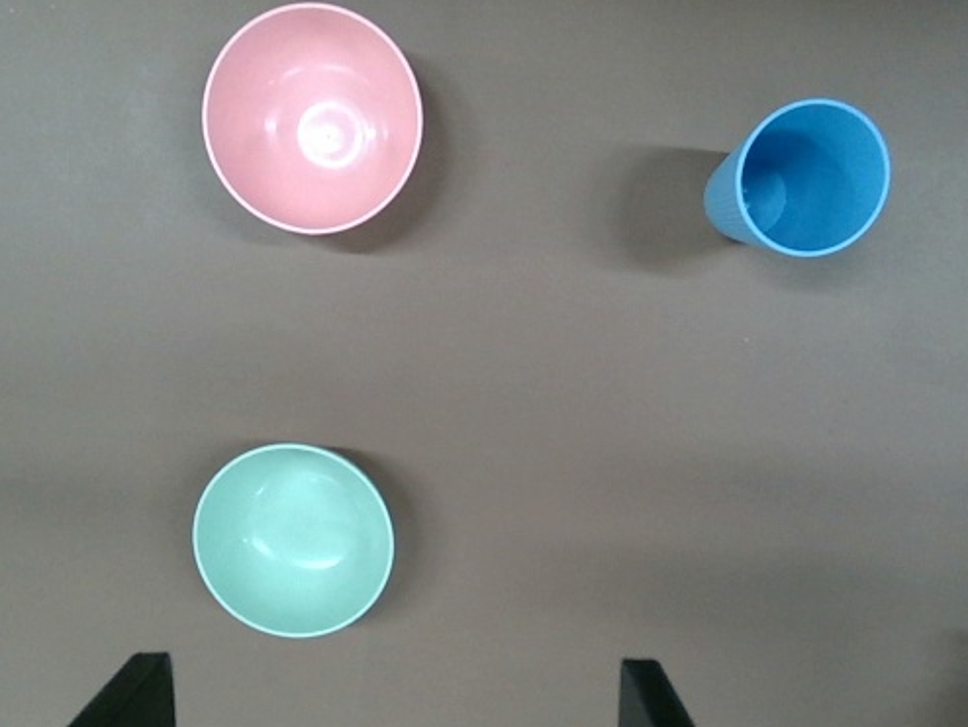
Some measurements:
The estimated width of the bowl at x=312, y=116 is 0.14 meters.
